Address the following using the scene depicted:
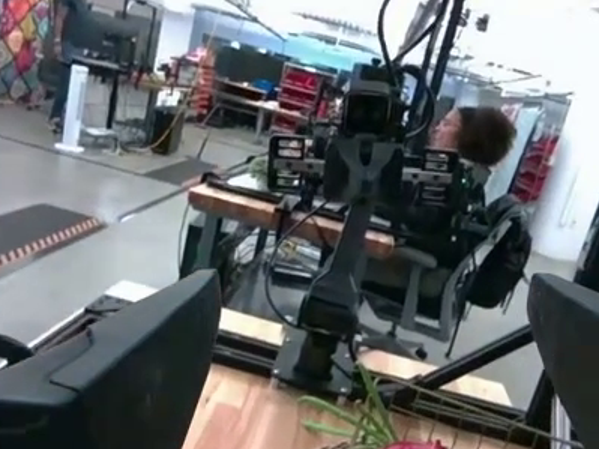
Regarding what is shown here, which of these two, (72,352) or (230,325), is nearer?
(72,352)

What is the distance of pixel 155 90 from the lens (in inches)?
224.55

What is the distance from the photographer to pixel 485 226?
5.453 ft

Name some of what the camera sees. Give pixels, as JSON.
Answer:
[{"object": "person", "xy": [476, 140]}]

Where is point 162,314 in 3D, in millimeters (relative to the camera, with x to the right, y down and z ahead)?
(-22, 15, 83)

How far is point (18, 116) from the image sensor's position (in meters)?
6.05

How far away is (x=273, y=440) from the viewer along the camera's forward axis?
0.65 m

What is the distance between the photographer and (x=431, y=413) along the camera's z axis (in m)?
0.76

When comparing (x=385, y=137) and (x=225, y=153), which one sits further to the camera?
(x=225, y=153)

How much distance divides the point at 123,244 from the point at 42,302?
94.7 cm

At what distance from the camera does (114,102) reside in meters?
5.63

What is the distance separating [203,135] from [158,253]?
2918 millimetres

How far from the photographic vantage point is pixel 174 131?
5851mm

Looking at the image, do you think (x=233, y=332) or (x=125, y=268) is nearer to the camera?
(x=233, y=332)

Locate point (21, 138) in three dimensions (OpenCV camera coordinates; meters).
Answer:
(-2.906, -0.905, 5.326)

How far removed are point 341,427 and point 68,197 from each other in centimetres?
382.3

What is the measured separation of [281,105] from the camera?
567.2cm
